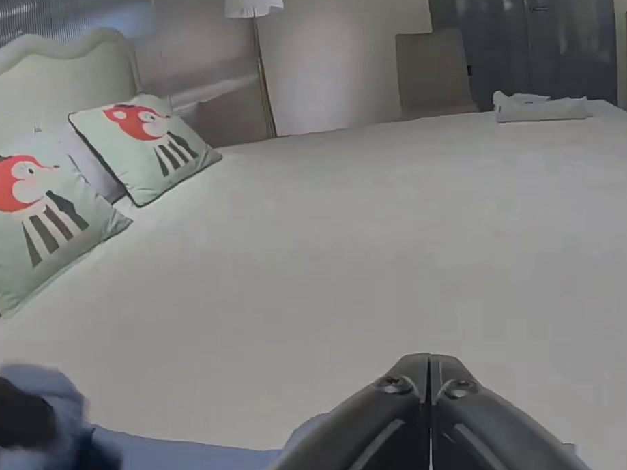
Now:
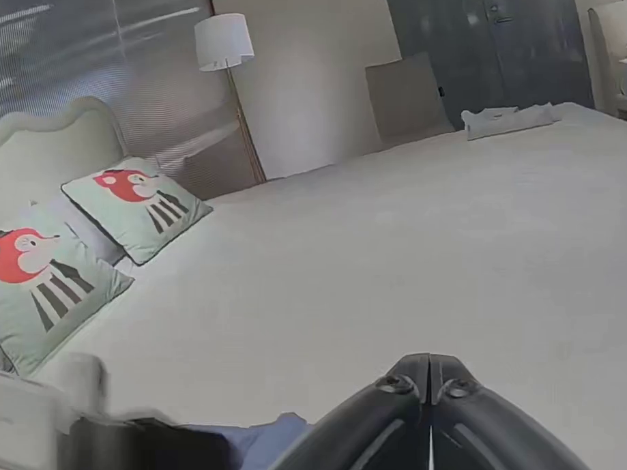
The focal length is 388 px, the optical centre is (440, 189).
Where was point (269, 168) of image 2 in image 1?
[282, 123]
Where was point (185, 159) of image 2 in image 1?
[199, 104]
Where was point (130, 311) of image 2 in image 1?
[124, 255]
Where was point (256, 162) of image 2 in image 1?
[270, 116]
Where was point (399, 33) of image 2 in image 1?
[433, 7]
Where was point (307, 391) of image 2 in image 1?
[314, 370]
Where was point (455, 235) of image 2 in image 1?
[483, 218]
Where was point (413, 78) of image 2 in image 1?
[441, 53]
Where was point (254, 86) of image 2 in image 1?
[278, 40]
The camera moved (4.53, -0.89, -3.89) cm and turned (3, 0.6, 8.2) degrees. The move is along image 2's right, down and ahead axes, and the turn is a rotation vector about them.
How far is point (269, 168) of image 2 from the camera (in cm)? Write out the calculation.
Same point in image 1: (282, 123)
Lens distortion: too large to triangulate
Depth ≈ 300.7 cm
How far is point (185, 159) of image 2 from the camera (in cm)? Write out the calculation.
Same point in image 1: (199, 104)
Lens distortion: too large to triangulate
Depth ≈ 201.0 cm
